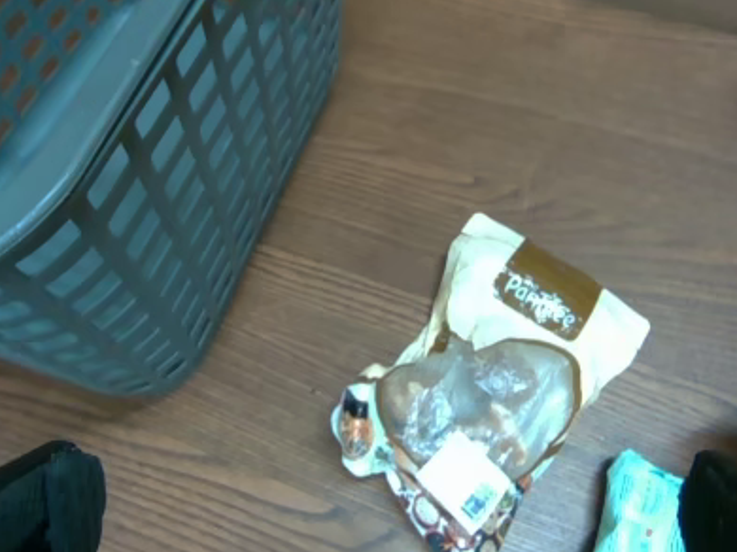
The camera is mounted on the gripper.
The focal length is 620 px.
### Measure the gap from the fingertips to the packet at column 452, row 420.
30.2 centimetres

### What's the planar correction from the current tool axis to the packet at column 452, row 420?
4.2 centimetres to the right, then 18.8 centimetres down

